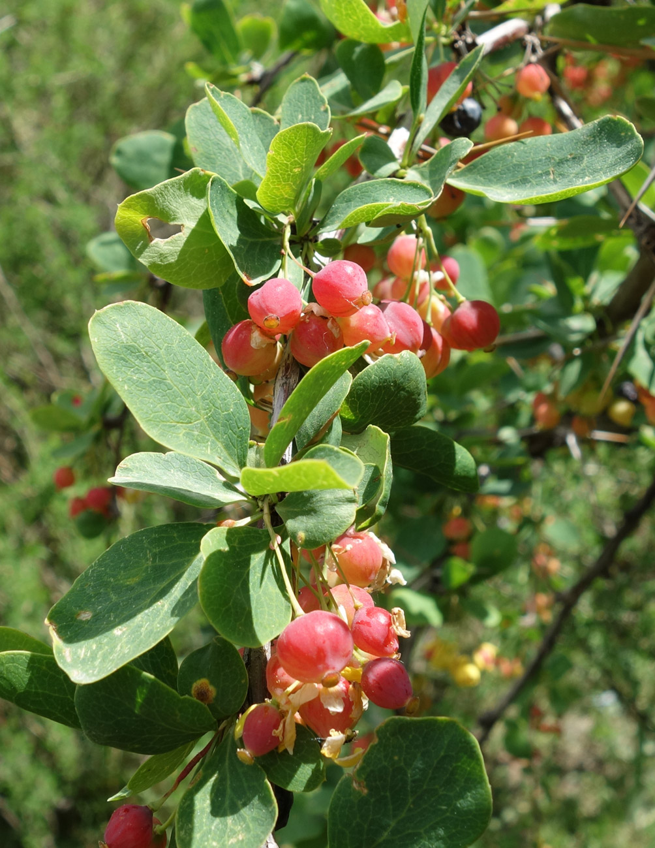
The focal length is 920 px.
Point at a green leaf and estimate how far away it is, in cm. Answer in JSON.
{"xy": [553, 163], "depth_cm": 13.0}
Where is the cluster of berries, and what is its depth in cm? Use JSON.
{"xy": [359, 316], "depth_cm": 12.5}
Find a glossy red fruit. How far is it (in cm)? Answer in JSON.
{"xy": [315, 647], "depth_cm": 10.6}
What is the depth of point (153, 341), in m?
0.113
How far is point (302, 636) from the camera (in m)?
0.107
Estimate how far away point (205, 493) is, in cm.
11.5
